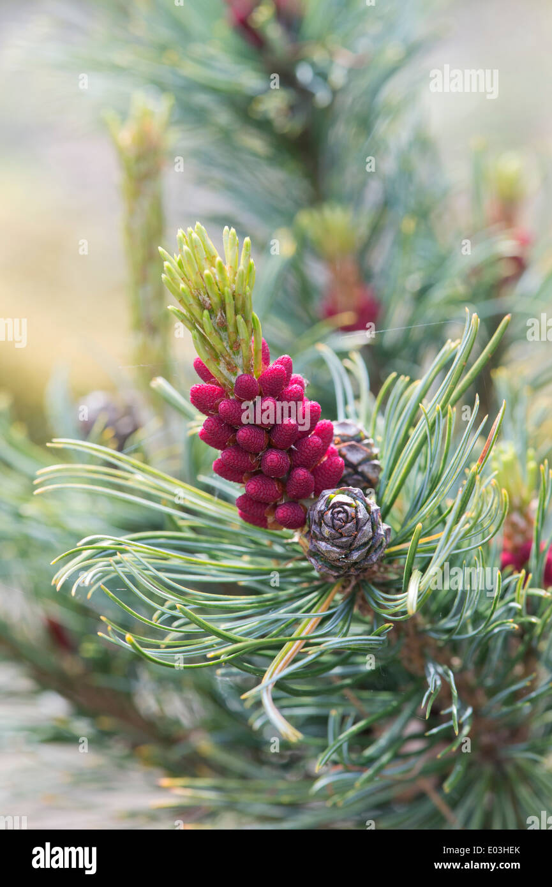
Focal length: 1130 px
Query: the cluster of red pollen cone at (268, 443) how wide
Use cm. Answer in a sentence.
Result: The true width of the cluster of red pollen cone at (268, 443) is 2.8 centimeters.
Query: What would you say the width of the young pine cone at (345, 533) is in cm? Answer in a sentence.
Result: A gripper closing on the young pine cone at (345, 533) needs an opening of about 2.0 centimeters.
Query: How long would the cluster of red pollen cone at (268, 443) be if I held it up to a ruler in cm? Answer in a sentence.
Result: The maximum extent of the cluster of red pollen cone at (268, 443) is roughly 4.5 centimeters.
